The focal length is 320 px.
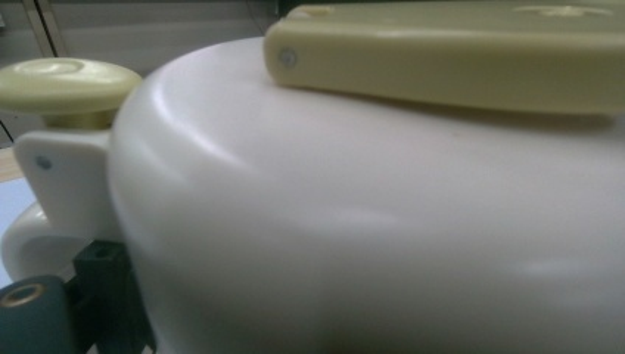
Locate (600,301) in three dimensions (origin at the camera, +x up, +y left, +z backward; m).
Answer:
(-0.015, -0.034, -0.037)

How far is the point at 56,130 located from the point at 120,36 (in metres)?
1.333

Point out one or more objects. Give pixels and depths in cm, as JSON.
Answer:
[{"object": "small pale-yellow knob", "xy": [67, 84], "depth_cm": 6.3}]

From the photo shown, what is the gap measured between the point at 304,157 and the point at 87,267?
0.050 meters

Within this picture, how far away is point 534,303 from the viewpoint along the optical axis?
3.8 centimetres

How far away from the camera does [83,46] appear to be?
1081 millimetres

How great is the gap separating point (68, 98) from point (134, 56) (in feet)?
4.437

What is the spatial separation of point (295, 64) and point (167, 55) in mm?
1380

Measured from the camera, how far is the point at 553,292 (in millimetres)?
38

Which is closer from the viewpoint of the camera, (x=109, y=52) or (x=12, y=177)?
(x=12, y=177)

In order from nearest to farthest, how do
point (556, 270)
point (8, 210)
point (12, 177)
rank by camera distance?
point (556, 270) → point (8, 210) → point (12, 177)

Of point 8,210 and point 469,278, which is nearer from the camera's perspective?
point 469,278

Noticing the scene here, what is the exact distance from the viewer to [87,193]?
0.068 m

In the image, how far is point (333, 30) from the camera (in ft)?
0.198

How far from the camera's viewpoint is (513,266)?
3.9 cm

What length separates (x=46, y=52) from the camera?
102.0cm

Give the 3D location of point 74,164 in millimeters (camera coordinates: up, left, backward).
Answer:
(3, 49, -66)

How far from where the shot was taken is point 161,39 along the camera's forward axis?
3.950ft
